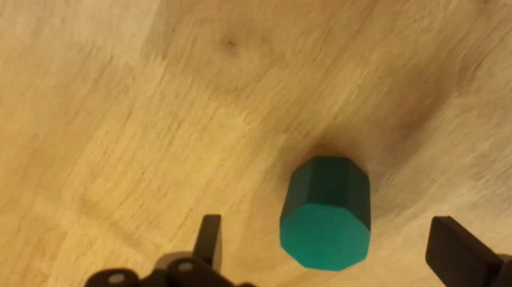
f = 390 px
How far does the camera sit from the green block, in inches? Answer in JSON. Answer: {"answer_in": 6.0}
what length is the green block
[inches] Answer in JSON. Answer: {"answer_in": 2.0}
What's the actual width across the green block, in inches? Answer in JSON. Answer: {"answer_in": 1.4}
